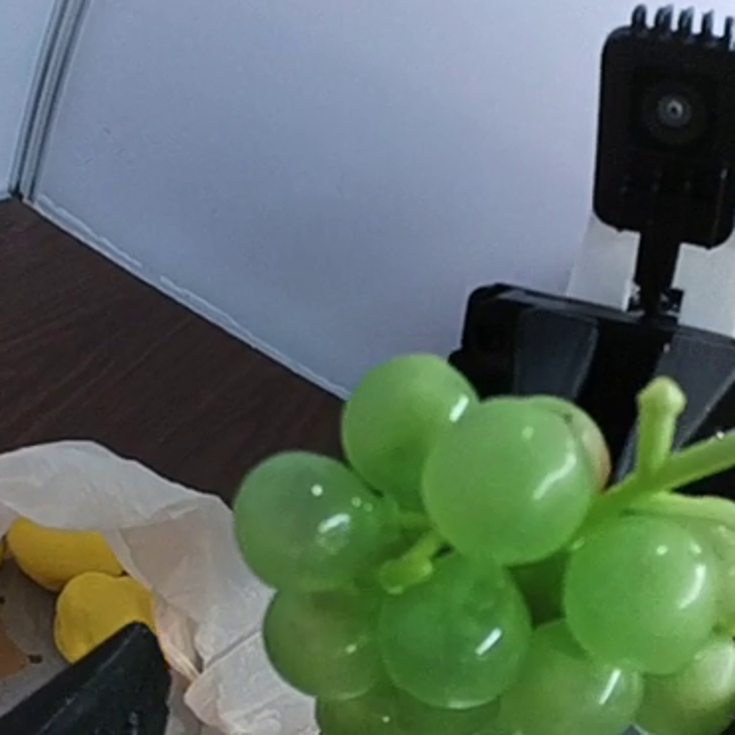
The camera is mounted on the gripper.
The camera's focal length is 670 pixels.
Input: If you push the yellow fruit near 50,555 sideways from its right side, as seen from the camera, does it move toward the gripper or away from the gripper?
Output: away from the gripper
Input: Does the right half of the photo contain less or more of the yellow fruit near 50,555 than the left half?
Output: less
